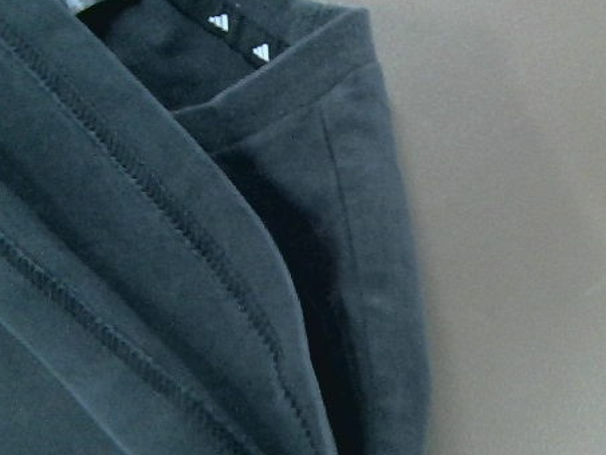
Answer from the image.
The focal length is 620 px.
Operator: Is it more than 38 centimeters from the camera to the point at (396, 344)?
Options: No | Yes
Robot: No
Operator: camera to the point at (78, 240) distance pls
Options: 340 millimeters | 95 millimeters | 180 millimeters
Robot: 180 millimeters
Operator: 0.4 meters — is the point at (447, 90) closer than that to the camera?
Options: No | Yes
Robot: Yes
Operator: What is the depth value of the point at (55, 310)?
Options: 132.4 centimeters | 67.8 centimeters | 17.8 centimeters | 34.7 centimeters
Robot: 17.8 centimeters
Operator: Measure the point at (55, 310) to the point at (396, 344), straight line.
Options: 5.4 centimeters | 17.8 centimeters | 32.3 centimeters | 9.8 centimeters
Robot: 9.8 centimeters
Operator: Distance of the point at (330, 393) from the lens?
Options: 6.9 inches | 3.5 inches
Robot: 6.9 inches
